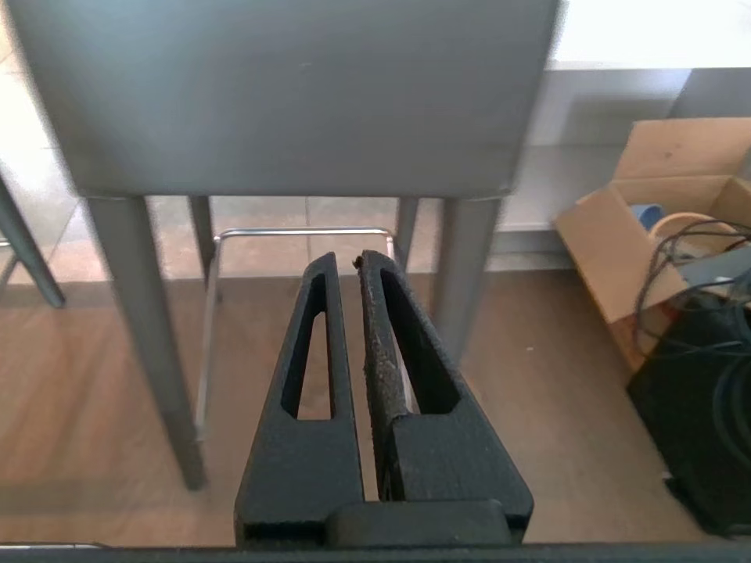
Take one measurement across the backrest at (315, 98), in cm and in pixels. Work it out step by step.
True size ≈ 34.9 cm
Endpoints: (41, 98), (534, 98)
Size in the image = 534 - 41 = 493 px
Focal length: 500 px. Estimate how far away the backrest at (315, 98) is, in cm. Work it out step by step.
Distance from the camera = focal length × true size / size in the image = 500 × 34.9 / 493 = 35.4 cm
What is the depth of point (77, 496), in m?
0.76
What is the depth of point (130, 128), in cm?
36.8
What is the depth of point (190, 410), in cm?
64.4
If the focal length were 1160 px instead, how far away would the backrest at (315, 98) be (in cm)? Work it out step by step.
Distance from the camera = focal length × true size / size in the image = 1160 × 34.9 / 493 = 82.1 cm
